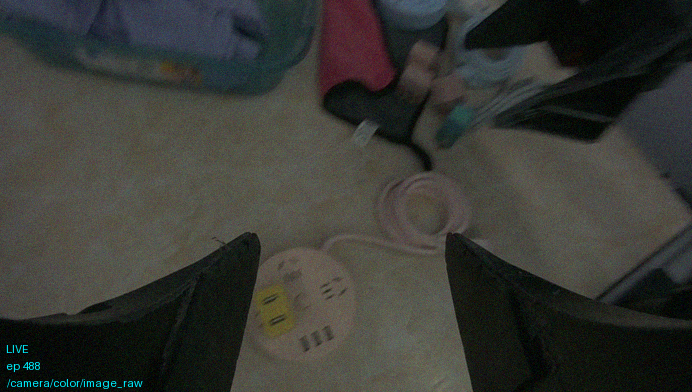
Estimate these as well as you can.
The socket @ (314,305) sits 0.344 m from the camera.
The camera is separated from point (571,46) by 0.285 m.
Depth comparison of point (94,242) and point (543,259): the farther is point (543,259).
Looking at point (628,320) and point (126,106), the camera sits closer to point (628,320).
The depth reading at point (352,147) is 0.455 m.
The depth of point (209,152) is 0.413 m.
